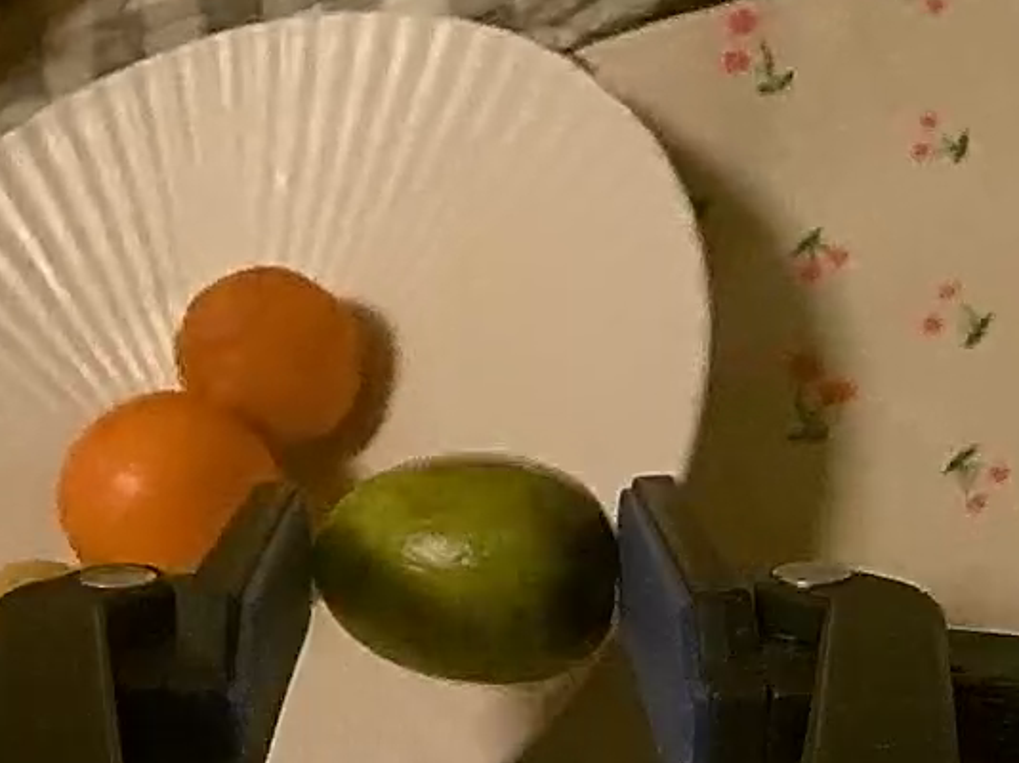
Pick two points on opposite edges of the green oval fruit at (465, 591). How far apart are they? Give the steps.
Actual size ≈ 2.2 cm
Edge pixels: (465, 458), (465, 680)
Apparent size = 680 - 458 = 222 px
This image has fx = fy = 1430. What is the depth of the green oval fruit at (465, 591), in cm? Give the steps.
Distance from the camera = focal length × actual size / apparent size = 1430 × 2.2 / 222 = 14.2 cm
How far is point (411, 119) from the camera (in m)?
0.292
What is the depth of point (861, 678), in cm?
8.3
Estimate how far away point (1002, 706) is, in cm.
8.5
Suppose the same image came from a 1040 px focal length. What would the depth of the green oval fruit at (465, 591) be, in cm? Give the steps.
Distance from the camera = focal length × actual size / apparent size = 1040 × 2.2 / 222 = 10.3 cm
